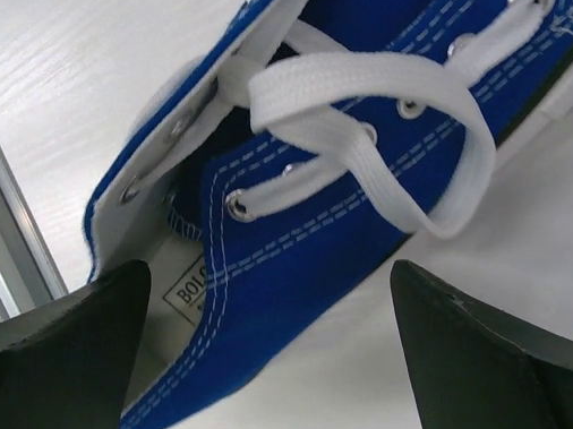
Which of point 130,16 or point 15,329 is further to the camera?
point 130,16

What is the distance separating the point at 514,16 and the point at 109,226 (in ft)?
0.356

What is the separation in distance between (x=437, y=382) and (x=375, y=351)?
7.0 centimetres

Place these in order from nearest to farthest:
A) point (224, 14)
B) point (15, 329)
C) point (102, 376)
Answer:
1. point (15, 329)
2. point (102, 376)
3. point (224, 14)

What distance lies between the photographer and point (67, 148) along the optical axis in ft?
0.669

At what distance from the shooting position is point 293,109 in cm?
9.1

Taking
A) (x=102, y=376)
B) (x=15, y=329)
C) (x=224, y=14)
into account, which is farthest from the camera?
(x=224, y=14)

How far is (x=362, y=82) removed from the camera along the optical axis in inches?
3.58

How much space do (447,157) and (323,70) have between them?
1.82 inches

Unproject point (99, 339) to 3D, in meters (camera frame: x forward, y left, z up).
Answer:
(0.106, 0.045, -0.030)

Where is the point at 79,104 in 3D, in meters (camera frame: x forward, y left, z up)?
(0.195, 0.092, 0.049)

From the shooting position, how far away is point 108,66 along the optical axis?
0.185 meters

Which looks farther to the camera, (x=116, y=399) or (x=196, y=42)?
(x=196, y=42)

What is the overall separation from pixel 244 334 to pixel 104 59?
0.425 ft

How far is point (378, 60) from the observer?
0.300 ft

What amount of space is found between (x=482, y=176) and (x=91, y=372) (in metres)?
0.107

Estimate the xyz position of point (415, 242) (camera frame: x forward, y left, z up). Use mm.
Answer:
(160, -46, -10)

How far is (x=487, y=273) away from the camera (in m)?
0.155

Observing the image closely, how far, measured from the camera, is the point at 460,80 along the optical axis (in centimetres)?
10.2

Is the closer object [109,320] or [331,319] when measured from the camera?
[109,320]

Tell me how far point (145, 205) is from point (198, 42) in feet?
0.254

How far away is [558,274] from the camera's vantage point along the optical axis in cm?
14.7

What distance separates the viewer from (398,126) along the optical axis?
11.2cm
